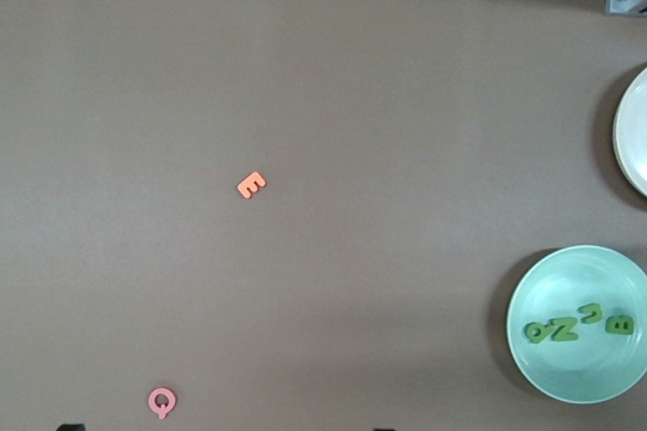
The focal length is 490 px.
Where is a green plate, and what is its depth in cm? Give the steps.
Pixel: (582, 307)
Edges: (581, 246), (581, 402)
Span in pixels = 402 - 246 = 156 px
True span ≈ 19.7 cm
Distance from the camera = focal length * true span / span in pixels = 490 * 19.7 / 156 = 61.9 cm
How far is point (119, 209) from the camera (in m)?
0.602
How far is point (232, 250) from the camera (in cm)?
60.7
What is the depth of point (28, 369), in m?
0.602
